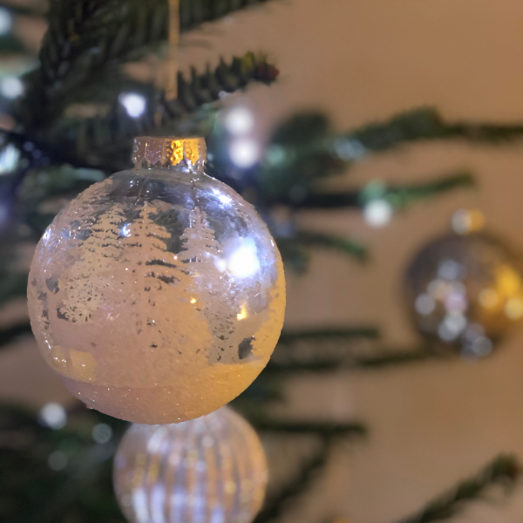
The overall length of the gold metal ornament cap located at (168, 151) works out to 2.4 centimetres.
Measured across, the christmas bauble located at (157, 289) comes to 7.6 centimetres.
